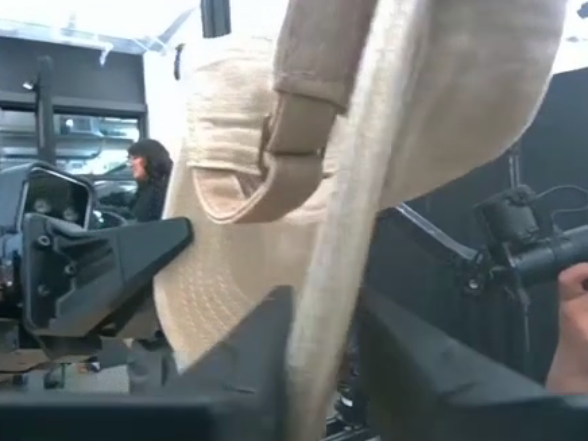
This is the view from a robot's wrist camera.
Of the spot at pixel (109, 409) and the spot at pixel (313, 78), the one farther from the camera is the spot at pixel (313, 78).
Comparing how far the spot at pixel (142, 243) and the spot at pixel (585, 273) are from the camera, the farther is the spot at pixel (585, 273).
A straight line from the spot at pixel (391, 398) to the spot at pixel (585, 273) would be 482 mm long.
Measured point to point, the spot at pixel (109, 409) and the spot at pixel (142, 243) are 162 mm apart.
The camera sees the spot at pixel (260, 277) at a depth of 172 mm.
